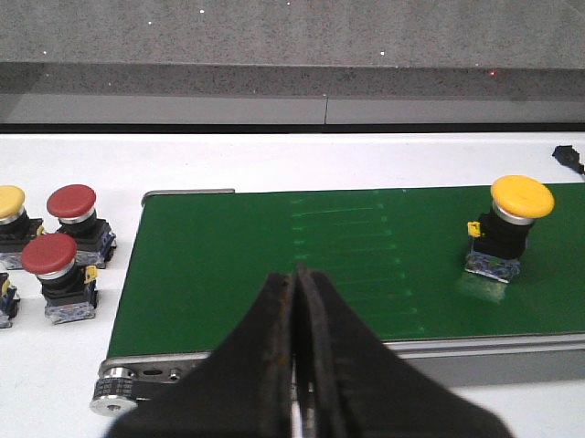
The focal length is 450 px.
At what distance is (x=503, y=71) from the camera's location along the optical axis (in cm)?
52.4

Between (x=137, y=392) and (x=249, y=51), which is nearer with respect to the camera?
(x=137, y=392)

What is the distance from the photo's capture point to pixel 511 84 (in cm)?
53.9

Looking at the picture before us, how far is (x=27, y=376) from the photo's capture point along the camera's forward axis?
1.107ft

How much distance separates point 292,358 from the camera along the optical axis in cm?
9.1

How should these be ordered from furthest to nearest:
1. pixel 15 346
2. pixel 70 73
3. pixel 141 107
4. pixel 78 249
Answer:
1. pixel 141 107
2. pixel 70 73
3. pixel 78 249
4. pixel 15 346

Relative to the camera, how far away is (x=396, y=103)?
56.2 cm

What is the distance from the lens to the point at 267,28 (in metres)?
0.578

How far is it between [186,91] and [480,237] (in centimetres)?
36.8

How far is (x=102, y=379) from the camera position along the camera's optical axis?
0.271 m

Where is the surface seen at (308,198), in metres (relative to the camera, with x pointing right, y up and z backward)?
(0.013, 0.000, -0.391)

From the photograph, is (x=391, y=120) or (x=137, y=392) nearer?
(x=137, y=392)

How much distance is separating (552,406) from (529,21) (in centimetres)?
50.2

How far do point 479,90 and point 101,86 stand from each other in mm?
448

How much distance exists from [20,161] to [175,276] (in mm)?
315

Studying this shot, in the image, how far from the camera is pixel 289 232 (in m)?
0.362

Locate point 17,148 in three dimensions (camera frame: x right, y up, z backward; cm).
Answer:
(-32.8, 6.0, -53.9)

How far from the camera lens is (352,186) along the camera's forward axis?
50.6 cm

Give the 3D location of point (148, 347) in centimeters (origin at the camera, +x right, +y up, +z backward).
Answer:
(-9.2, -9.4, -28.6)

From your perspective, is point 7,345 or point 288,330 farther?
point 7,345

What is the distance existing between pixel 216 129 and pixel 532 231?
0.379 m

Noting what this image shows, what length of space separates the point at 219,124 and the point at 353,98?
0.171 metres

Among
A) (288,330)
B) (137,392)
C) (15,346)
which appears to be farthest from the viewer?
(15,346)
